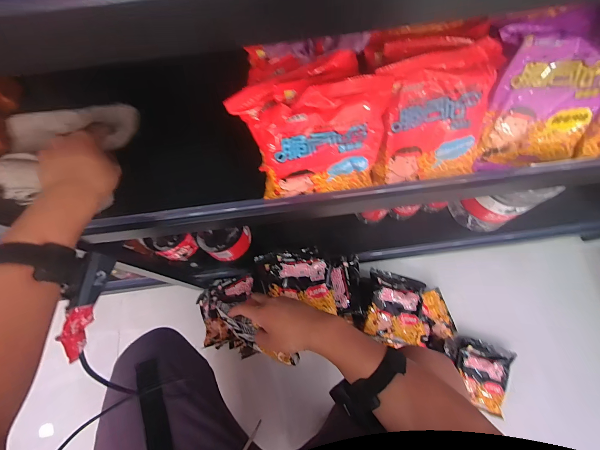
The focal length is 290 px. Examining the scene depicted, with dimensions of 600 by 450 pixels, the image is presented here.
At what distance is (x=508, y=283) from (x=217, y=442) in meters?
1.03

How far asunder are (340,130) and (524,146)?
0.857ft

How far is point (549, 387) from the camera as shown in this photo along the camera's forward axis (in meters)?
1.00

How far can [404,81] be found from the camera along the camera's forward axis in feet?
0.95

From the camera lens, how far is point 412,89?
0.974 feet

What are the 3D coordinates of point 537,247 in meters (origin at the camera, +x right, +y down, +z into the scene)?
(0.775, 0.073, 0.956)

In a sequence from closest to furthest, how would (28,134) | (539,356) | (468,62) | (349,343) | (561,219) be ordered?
1. (468,62)
2. (349,343)
3. (28,134)
4. (561,219)
5. (539,356)

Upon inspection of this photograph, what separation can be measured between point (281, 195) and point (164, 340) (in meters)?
0.39

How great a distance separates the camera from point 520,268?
99.2 cm

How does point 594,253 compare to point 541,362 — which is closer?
point 594,253

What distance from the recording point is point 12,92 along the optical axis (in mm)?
449

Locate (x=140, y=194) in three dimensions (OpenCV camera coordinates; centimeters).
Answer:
(-25.0, -4.7, 45.9)

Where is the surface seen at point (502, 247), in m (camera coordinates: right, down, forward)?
(0.689, 0.078, 0.997)

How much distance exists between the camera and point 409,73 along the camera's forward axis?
28.9 cm

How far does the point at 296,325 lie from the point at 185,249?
354 mm

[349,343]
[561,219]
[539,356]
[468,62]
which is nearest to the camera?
[468,62]

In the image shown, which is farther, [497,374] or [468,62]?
[497,374]

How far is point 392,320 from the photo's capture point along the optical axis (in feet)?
2.29

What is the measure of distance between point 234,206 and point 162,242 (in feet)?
0.61

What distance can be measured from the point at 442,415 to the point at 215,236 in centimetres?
45.2

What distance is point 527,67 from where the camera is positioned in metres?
0.33

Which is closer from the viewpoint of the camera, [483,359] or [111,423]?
[111,423]

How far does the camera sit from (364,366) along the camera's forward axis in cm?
36.6
